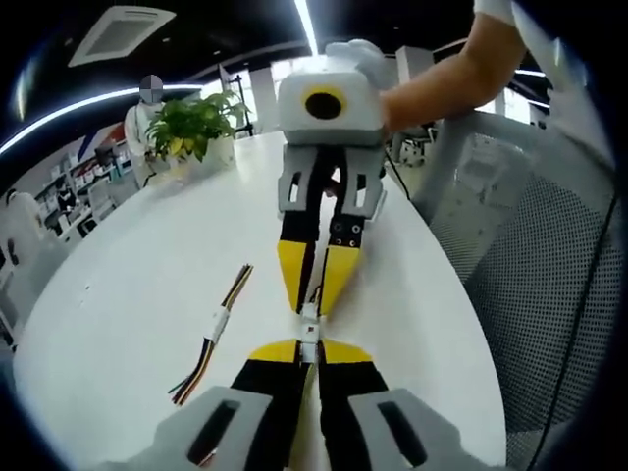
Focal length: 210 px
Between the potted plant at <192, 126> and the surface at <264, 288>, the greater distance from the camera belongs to the potted plant at <192, 126>.
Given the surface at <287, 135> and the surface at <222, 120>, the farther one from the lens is the surface at <222, 120>.
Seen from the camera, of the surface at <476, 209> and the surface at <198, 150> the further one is the surface at <198, 150>.
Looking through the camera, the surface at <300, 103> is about 11 centimetres away.
